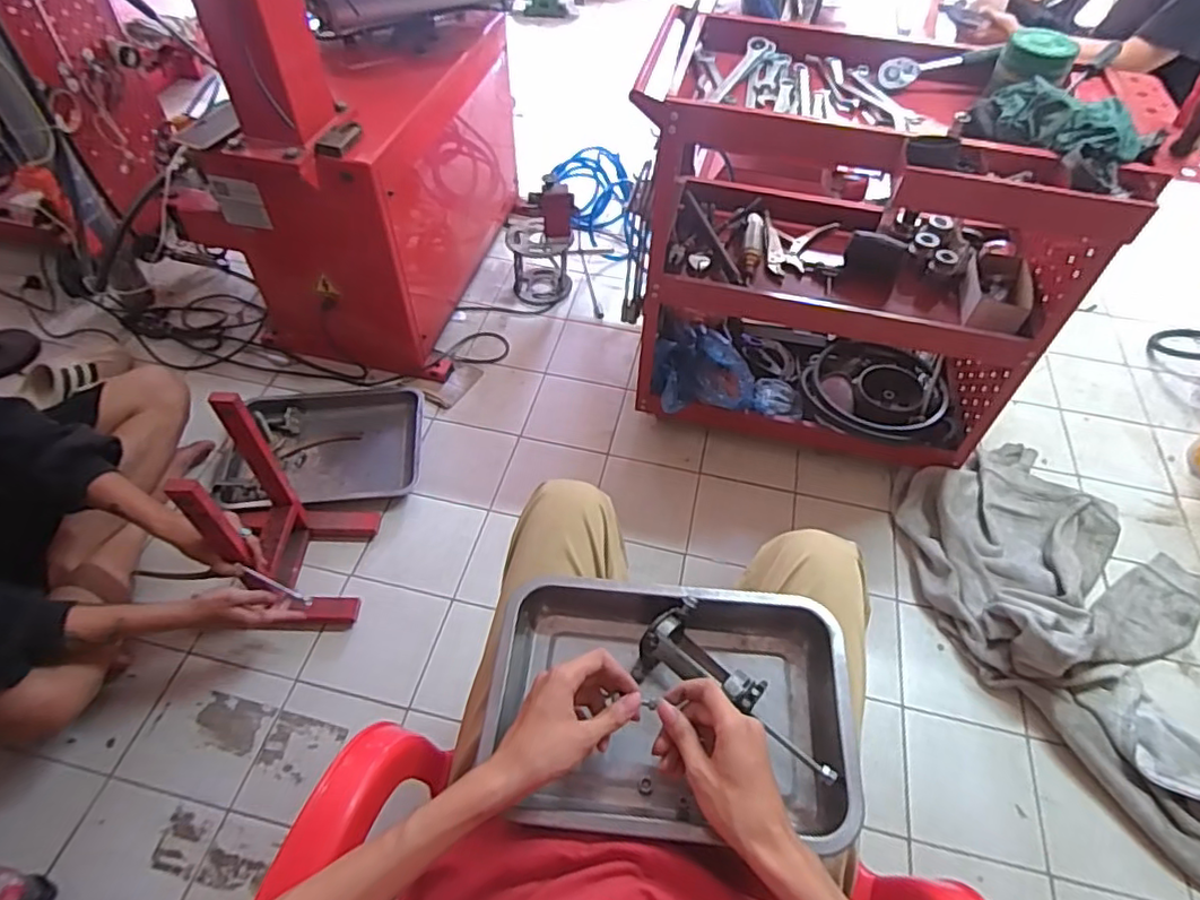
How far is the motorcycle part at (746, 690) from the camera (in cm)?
58.4
